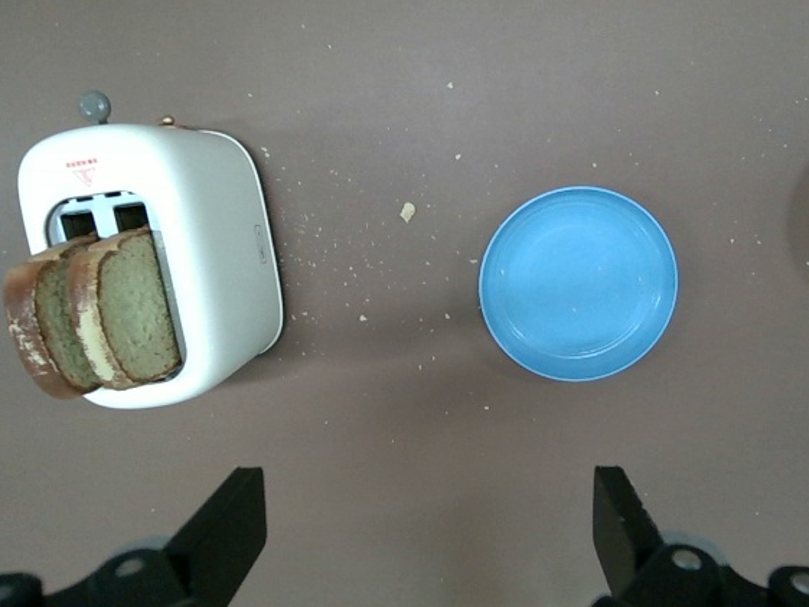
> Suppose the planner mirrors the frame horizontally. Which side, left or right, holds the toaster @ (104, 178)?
right
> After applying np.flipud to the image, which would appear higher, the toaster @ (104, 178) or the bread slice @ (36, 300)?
the bread slice
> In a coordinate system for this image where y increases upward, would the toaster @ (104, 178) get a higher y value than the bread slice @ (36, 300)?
yes
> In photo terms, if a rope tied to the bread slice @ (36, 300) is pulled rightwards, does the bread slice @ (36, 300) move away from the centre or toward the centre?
toward the centre
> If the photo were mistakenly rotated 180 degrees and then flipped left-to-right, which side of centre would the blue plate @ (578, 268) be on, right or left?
right
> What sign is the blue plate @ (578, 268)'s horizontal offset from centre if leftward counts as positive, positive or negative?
negative
